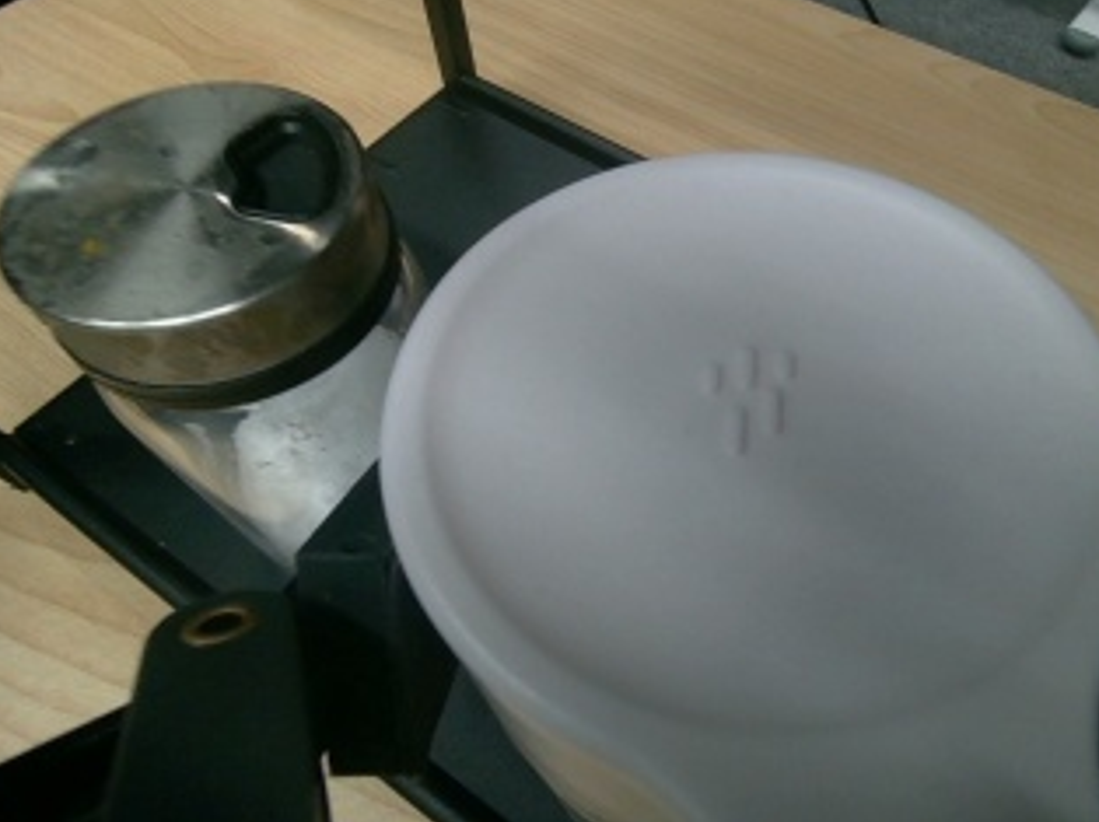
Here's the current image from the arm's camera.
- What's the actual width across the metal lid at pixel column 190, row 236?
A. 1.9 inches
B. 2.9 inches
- A.
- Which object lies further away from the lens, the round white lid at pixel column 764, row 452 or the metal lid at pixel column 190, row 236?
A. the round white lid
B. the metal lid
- B.
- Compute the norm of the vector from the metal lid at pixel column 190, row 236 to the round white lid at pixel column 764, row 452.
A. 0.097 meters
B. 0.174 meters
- A.
